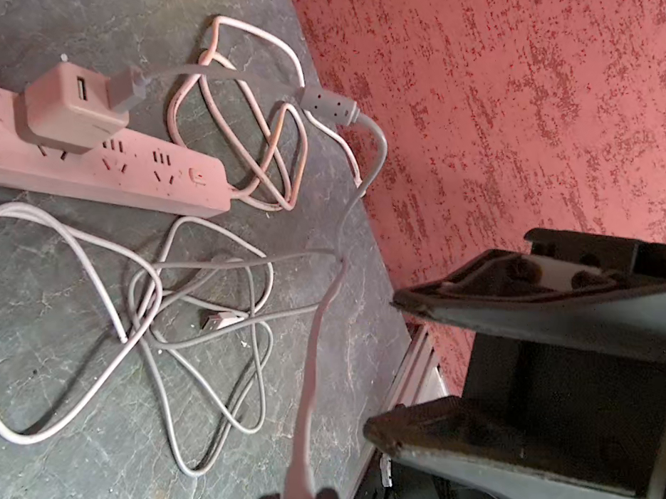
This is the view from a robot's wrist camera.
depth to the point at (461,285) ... 5.9 inches
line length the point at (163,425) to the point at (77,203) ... 5.9 inches
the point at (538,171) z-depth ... 28.7 inches
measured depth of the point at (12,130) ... 9.6 inches
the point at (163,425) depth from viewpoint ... 12.5 inches
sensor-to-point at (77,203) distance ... 11.8 inches
